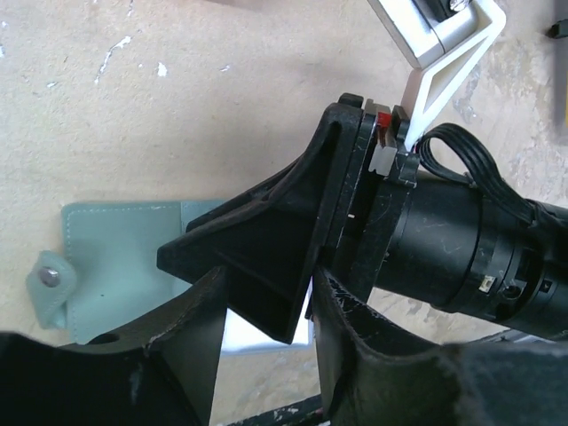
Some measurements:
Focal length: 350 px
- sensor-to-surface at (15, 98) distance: 0.16 m
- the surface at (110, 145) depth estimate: 0.18 m
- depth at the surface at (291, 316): 0.15 m
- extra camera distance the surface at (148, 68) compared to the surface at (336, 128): 0.07 m
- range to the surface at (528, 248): 0.13 m
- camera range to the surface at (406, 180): 0.11 m
